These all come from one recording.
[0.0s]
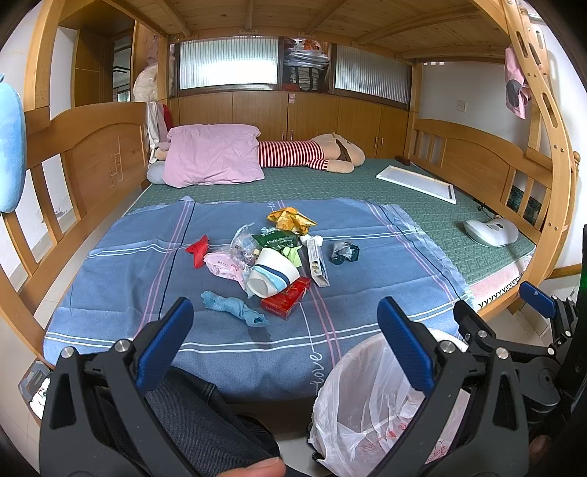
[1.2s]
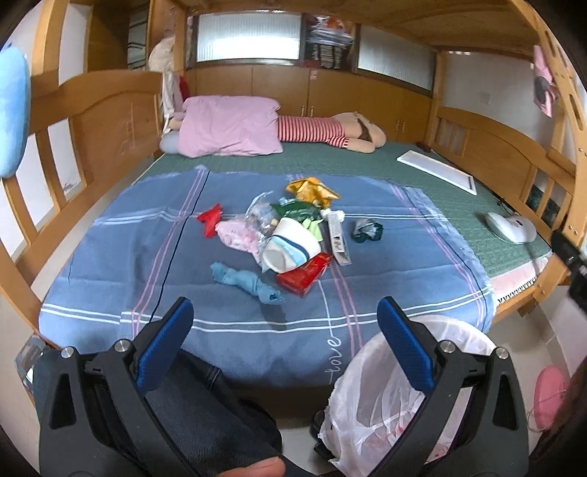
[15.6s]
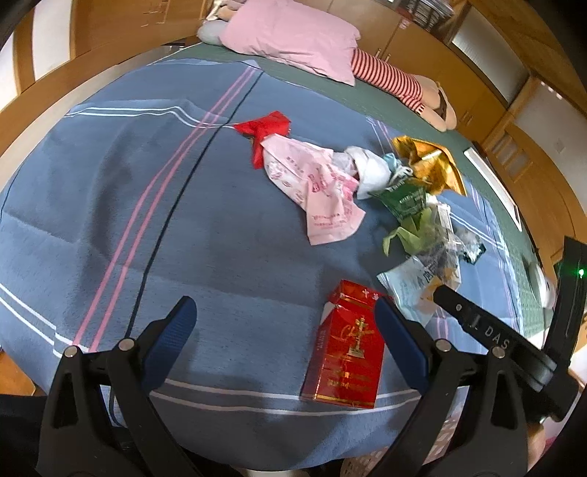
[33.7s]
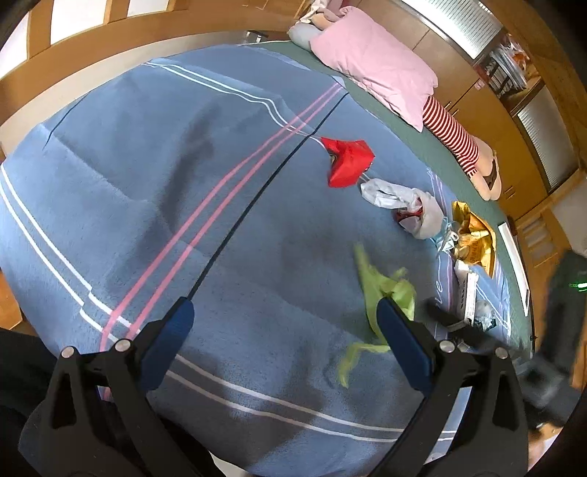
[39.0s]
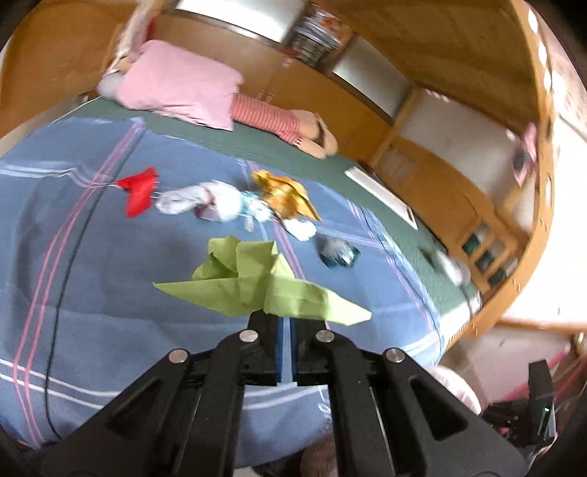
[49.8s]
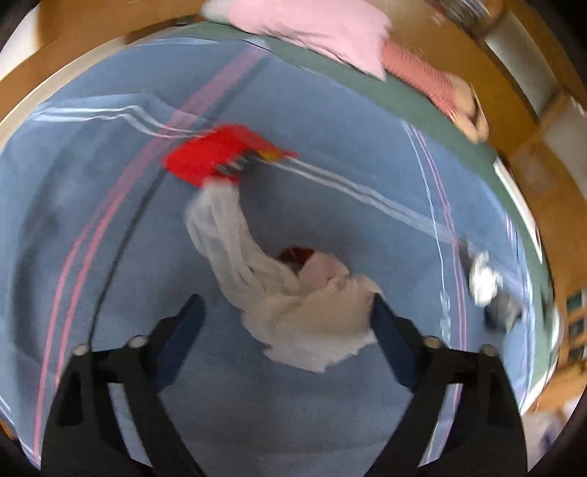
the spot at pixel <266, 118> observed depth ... 21.7 centimeters
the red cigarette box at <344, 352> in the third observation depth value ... 14.8 centimeters
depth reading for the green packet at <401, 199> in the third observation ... 23.6 centimeters
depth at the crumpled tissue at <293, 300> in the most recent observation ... 10.7 centimeters
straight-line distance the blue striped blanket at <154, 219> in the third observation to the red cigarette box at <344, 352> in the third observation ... 19.7 centimeters
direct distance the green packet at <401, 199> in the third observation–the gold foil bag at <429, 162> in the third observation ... 9.2 centimeters
